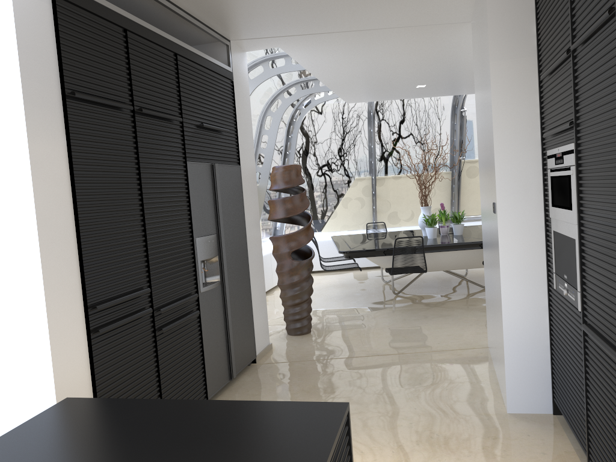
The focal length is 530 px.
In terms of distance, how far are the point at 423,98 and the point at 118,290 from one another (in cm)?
780

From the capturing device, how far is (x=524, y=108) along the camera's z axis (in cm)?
328

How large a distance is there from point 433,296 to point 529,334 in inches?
151

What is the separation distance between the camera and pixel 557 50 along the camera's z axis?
109 inches

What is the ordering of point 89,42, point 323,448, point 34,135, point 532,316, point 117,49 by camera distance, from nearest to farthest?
point 323,448, point 34,135, point 89,42, point 117,49, point 532,316

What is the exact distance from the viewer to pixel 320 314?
6.66m

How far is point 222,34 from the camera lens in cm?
451

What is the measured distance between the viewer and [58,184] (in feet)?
8.31

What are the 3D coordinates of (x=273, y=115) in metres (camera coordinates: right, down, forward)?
(-0.54, -1.81, 8.32)

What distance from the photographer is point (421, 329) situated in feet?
18.4

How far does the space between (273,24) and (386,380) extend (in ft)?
9.84

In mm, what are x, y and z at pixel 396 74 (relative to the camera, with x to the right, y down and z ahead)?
(1099, -1946, 6651)

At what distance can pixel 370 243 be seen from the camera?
7.32m

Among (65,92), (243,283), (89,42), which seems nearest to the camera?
(65,92)

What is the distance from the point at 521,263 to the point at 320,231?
23.9 ft

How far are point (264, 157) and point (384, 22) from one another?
4170 mm

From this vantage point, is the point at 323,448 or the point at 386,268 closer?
the point at 323,448

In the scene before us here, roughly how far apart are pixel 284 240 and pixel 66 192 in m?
3.15

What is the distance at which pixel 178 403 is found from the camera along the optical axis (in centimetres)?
175

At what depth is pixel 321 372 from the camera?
4.51m

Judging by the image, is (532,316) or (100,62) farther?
(532,316)

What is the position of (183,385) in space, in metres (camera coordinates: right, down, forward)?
(-0.83, 1.04, 3.57)

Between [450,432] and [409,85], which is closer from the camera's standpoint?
[450,432]
